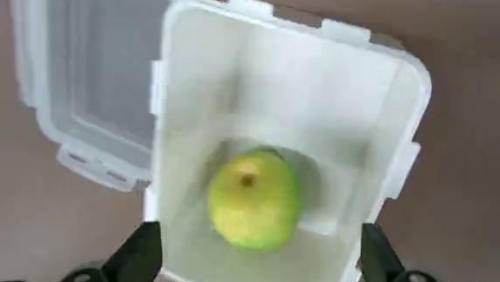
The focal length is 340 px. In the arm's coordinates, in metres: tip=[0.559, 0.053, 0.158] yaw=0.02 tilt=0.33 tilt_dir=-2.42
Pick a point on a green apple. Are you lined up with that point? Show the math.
Green apple: pixel (255, 192)
Going straight down, the gripper lands at: (320, 117)
Error right in the image ≈ -0.041 m
Error up in the image ≈ -0.045 m
Image right, in the arm's axes = (cos(yaw), sin(yaw)) = (cos(0.02), sin(0.02)) = (1.000, 0.020)
Image up, in the arm's axes = (-sin(yaw), cos(yaw)) = (-0.020, 1.000)
Move = error right × image right + error up × image up = -0.041 × (1.000, 0.020) + (-0.045) × (-0.020, 1.000) = (-0.040, -0.046) m
Goal = tip + move = (0.559, 0.053) + (-0.040, -0.046) = (0.519, 0.007) m
Length of the move = √((-0.040)² + (-0.046)²) = 0.061 m
Lined up (within 0.02 m)? 0.061 ≥ 0.02, so no
